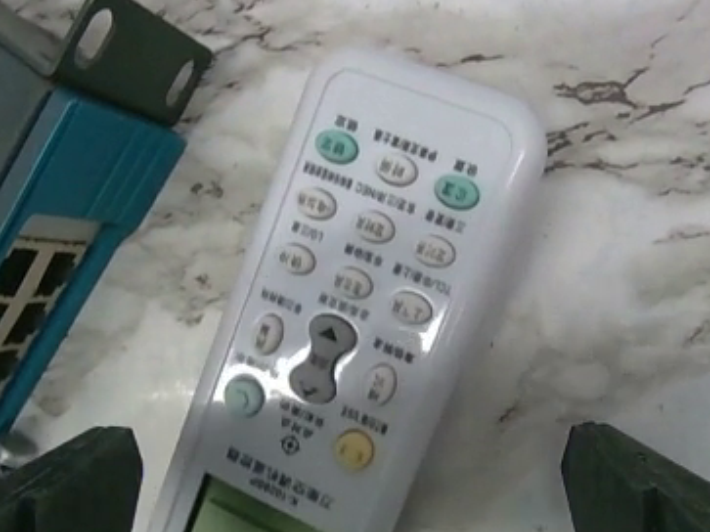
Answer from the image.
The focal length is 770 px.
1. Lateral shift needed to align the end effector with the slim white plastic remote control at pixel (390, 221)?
0.3 inches to the right
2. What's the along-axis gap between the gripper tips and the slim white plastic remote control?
1.2 inches
